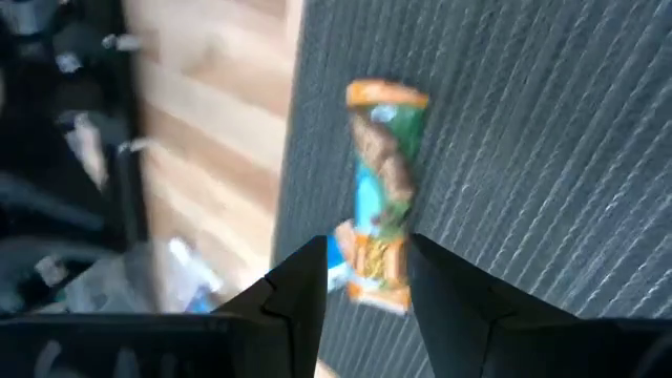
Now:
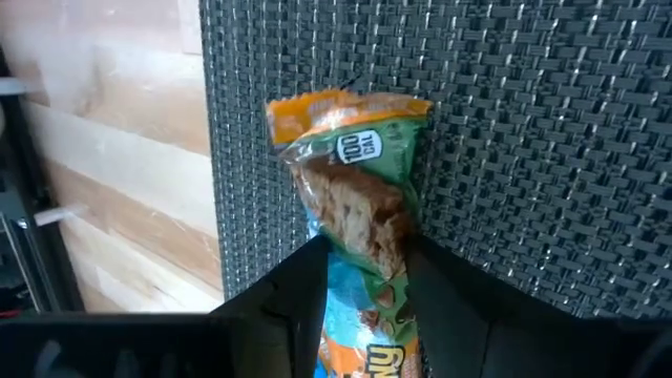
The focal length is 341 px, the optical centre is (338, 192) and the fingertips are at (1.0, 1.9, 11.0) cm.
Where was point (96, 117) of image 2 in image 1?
[200, 77]
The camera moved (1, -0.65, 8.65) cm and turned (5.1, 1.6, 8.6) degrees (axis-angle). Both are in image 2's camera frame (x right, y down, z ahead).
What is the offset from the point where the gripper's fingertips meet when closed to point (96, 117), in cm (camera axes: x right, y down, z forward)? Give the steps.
Same point in image 1: (200, 77)
Lens distortion: small
With the camera's turn undone = (200, 77) rotated by (-5.1, -1.6, -8.6) degrees = (179, 131)
Disparity in x = 179 - 96 = 83 px
Pixels from centre = 179 - 338 = -159 px
Depth = (focal length · move right - pixels from centre · move ahead) / disparity = (341 · 1 - (-159) · 8.65) / 83 = (341 - (-1375.35)) / 83 = 1716.35 / 83 = 20.7 cm
Right of the camera ≈ -14.9 cm
Down from the camera ≈ -4.6 cm
Offset = (right, down, depth) - fingertips = (-14.9, -4.6, 20.7) - (1.0, 1.9, 11.0) = (-15.9, -6.5, 9.7) cm
Between the fingers? no
